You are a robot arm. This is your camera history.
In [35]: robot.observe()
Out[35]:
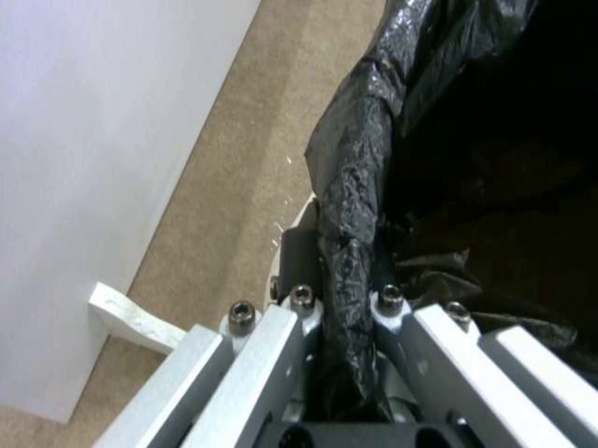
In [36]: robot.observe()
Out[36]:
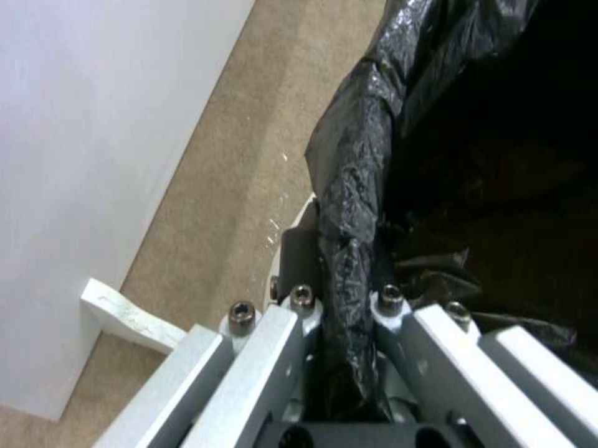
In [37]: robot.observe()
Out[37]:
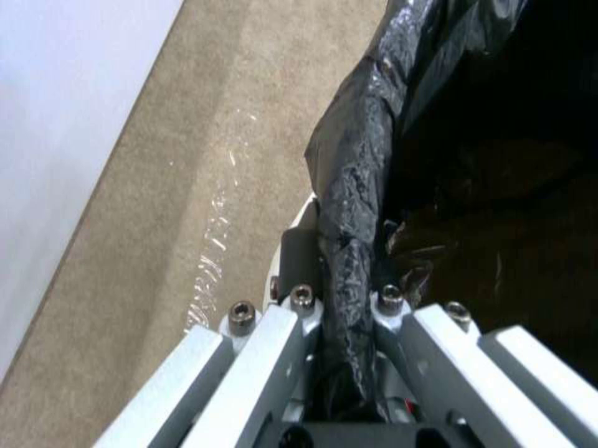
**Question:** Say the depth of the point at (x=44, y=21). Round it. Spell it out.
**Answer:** thirty-three centimetres

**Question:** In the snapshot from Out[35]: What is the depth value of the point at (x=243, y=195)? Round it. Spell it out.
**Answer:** sixty-one centimetres

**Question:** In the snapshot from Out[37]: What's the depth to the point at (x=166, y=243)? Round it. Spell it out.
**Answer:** forty-nine centimetres

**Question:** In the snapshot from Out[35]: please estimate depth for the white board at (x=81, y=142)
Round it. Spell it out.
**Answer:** thirty-one centimetres

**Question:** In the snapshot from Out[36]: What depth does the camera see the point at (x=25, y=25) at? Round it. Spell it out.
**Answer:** twenty-three centimetres

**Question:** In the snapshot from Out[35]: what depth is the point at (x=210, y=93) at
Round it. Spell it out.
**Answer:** sixty-five centimetres

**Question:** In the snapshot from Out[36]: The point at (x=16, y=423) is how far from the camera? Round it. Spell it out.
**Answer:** forty centimetres

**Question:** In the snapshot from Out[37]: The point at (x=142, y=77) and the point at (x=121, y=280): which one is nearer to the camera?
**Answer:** the point at (x=121, y=280)

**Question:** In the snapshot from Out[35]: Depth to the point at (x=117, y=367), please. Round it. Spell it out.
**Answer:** forty-five centimetres

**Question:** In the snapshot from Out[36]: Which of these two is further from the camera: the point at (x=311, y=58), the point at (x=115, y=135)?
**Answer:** the point at (x=311, y=58)

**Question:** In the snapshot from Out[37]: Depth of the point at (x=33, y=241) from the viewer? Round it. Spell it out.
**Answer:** thirty-seven centimetres

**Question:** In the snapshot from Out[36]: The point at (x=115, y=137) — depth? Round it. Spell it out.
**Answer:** thirty-seven centimetres

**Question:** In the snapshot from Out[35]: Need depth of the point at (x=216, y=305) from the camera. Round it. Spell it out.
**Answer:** fifty-one centimetres

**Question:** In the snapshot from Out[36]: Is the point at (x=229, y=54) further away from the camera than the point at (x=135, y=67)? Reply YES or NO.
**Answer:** YES

